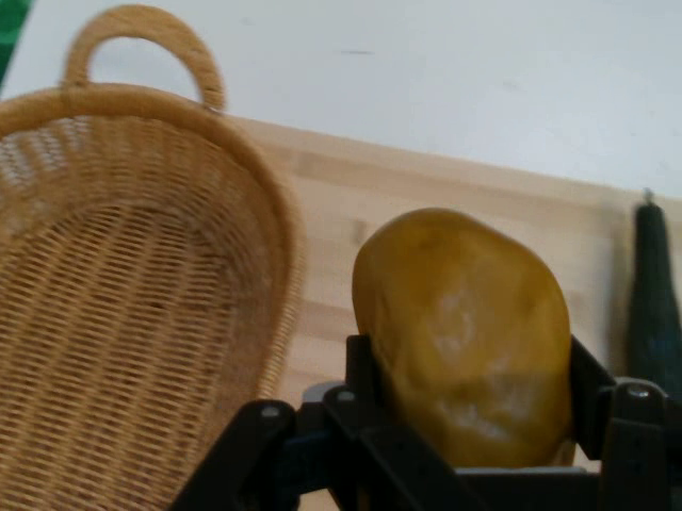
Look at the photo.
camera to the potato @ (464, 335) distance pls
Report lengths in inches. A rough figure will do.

The camera is 6 inches from the potato @ (464, 335).

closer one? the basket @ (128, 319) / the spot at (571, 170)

The basket @ (128, 319), I think.

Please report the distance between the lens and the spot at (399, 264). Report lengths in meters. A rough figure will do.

I'd estimate 0.17 meters.

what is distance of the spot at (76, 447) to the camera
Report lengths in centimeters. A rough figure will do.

Estimated at 38 centimeters.

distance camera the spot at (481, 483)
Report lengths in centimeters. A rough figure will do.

11 centimeters.

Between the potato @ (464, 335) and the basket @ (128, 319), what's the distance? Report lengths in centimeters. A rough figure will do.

Roughly 31 centimeters in a straight line.

